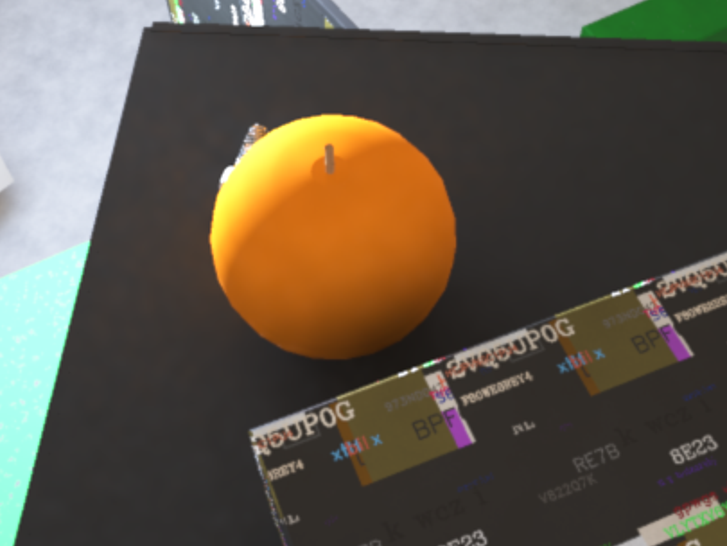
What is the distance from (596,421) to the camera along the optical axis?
0.22 meters

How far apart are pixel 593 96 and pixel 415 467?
20.0 centimetres

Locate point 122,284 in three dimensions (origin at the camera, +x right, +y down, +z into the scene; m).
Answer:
(-0.082, 0.004, 0.317)

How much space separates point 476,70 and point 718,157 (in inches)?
3.78

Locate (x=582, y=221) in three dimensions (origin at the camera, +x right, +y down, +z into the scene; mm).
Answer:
(77, -18, 330)

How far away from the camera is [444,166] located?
0.34 m

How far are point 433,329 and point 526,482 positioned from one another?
10.3 centimetres

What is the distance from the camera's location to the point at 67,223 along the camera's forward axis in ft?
6.82

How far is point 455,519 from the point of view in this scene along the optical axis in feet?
0.68

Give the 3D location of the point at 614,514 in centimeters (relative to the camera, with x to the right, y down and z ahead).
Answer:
(5.5, 5.3, 20.8)

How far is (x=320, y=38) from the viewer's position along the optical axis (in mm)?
376

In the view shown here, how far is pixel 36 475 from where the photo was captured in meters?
0.28

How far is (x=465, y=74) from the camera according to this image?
0.36 metres

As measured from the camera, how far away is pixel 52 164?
216.2 cm

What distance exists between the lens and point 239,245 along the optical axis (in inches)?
10.22
